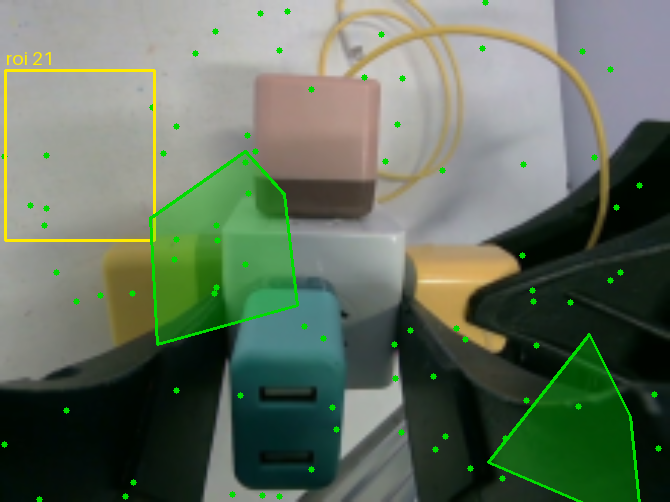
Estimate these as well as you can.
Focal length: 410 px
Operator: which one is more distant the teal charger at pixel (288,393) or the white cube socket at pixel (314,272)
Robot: The white cube socket
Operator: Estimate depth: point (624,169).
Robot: About 17.3 centimeters
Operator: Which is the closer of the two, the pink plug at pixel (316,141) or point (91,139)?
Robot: The pink plug at pixel (316,141)
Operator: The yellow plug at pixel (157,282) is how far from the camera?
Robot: About 14.0 centimeters
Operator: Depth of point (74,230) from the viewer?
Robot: About 15.8 centimeters
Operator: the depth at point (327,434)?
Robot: About 9.6 centimeters
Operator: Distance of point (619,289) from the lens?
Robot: About 14.5 centimeters
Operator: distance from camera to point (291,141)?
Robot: About 13.0 centimeters
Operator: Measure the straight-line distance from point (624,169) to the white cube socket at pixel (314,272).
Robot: About 14.4 centimeters
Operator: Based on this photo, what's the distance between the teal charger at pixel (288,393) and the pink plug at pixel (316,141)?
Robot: About 7.8 centimeters
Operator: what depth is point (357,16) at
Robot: About 25.5 centimeters
